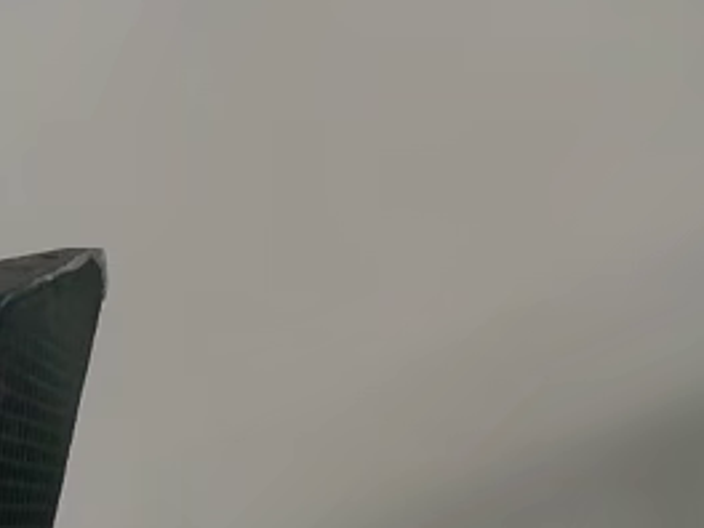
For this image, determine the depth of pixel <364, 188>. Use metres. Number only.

0.226

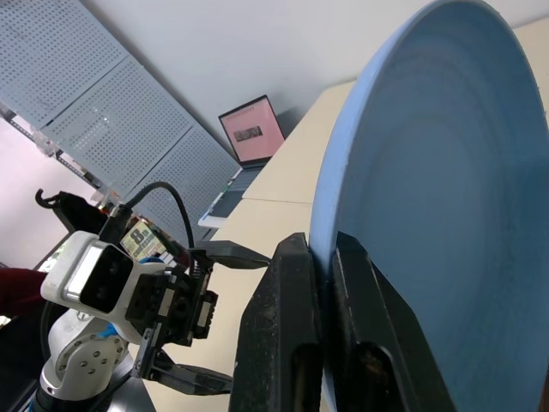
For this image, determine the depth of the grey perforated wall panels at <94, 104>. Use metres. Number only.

1.118

